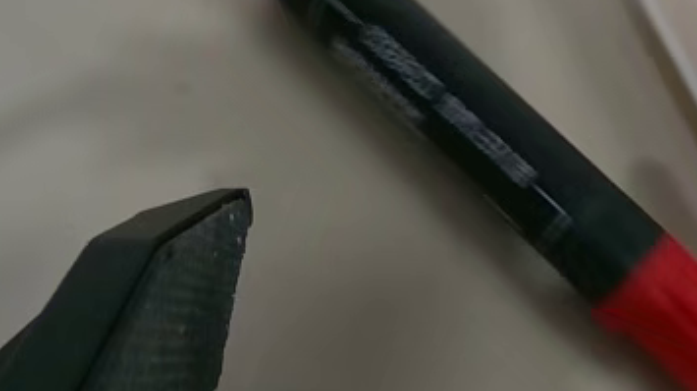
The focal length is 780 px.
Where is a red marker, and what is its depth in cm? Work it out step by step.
Location: (513, 183)
Opposite edges: (495, 205), (560, 134)
Size in the image = √((560 − 495)² + (205 − 134)²) = 96 px
Real size ≈ 1.7 cm
Distance from the camera = focal length × real size / size in the image = 780 × 1.7 / 96 = 13.8 cm
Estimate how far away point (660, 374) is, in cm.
14.2
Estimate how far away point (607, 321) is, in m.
0.136
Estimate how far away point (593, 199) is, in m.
0.136
